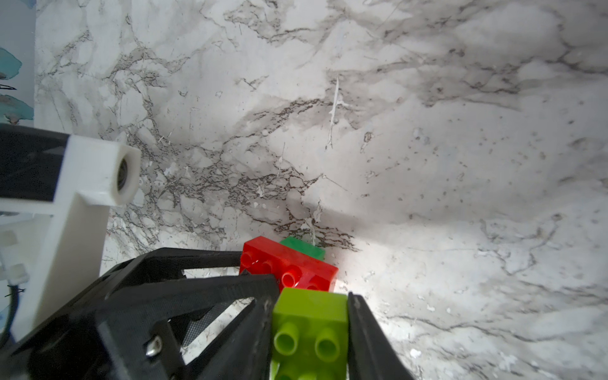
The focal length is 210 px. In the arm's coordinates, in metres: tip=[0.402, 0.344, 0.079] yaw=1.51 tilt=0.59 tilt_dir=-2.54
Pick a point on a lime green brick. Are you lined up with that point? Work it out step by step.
Lime green brick: at (309, 313)
Spot straight below the gripper: (307, 310)
Offset right in the image ~ 0.007 m
Offset up in the image ~ 0.007 m
Image right, in the arm's axes = (cos(yaw), sin(yaw)) = (cos(1.51), sin(1.51)) = (0.061, 0.998)
Image up, in the arm's axes = (-sin(yaw), cos(yaw)) = (-0.998, 0.061)
Move = offset right * image right + offset up * image up = 0.007 * (0.061, 0.998) + 0.007 * (-0.998, 0.061) = (-0.007, 0.007) m
Target = tip + move = (0.402, 0.344) + (-0.007, 0.007) = (0.395, 0.351) m
Length of the move = sqrt((-0.007)**2 + 0.007**2) = 0.010 m
Lined up (within 0.02 m)? 0.010 < 0.02, so yes
